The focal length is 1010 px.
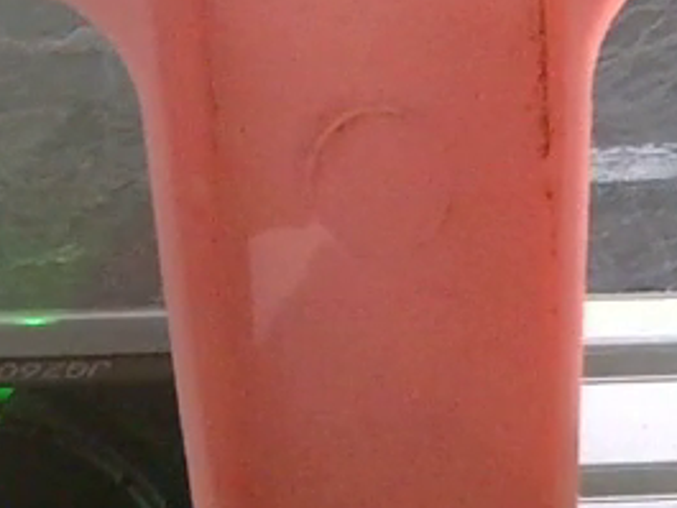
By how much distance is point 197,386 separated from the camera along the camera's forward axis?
0.219 ft

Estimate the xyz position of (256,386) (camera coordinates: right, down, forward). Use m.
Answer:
(-0.005, 0.009, 0.069)

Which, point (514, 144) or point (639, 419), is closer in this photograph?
point (514, 144)

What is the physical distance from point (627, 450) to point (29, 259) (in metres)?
0.125

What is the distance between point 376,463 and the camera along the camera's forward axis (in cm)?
6.9

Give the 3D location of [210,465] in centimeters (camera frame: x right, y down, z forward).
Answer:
(-0.9, 1.5, 6.9)

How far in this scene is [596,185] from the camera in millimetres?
182

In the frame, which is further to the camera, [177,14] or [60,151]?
[60,151]

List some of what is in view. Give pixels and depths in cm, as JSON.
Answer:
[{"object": "pink dustpan", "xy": [364, 353], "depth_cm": 6.8}]

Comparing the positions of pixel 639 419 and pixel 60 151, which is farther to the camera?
pixel 639 419

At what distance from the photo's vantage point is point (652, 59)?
0.567 feet

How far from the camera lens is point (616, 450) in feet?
0.673

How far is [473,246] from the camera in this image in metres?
0.065

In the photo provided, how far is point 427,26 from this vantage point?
62 millimetres

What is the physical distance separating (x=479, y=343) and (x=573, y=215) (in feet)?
0.037

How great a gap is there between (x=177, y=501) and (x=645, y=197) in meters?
0.106

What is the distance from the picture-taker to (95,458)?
0.608 ft
